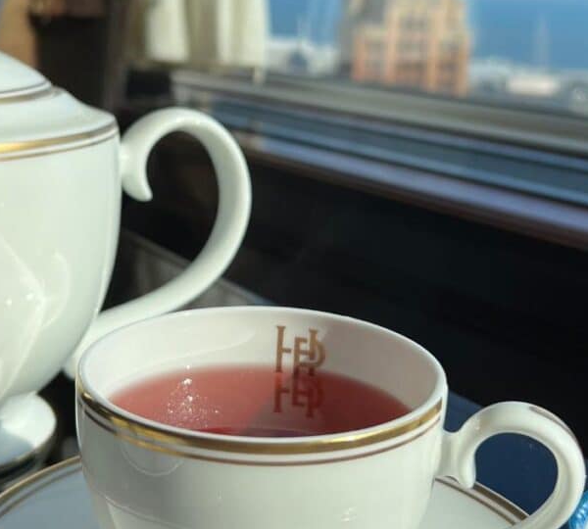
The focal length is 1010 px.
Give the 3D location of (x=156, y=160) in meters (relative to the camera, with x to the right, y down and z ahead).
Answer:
(-0.18, -0.14, 1.32)

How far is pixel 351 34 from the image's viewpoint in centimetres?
152

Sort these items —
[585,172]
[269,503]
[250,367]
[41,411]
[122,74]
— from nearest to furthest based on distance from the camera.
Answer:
[269,503] → [250,367] → [41,411] → [585,172] → [122,74]

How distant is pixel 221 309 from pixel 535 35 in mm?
1008

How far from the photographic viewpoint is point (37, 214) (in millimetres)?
386

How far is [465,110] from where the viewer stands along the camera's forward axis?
1262 millimetres

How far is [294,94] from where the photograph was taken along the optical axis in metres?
1.56

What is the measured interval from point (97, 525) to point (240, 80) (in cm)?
141

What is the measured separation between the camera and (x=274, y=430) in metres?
0.35

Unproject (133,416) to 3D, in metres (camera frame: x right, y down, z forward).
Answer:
(-0.04, 0.04, 0.27)

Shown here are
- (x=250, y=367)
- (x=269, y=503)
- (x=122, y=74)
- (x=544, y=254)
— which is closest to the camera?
(x=269, y=503)

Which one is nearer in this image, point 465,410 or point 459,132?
point 465,410

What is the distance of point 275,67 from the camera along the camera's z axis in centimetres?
166

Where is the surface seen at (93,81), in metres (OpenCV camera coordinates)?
(-0.37, -0.34, 1.88)

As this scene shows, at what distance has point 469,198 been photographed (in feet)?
2.86

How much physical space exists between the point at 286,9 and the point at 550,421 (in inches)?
55.8

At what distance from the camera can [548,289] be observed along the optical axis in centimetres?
80

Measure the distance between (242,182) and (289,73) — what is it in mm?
1154

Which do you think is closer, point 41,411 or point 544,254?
point 41,411

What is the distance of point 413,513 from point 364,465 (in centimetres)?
4

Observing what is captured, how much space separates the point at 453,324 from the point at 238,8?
80cm

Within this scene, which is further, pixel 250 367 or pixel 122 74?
pixel 122 74

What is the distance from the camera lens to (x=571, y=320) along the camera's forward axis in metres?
0.79
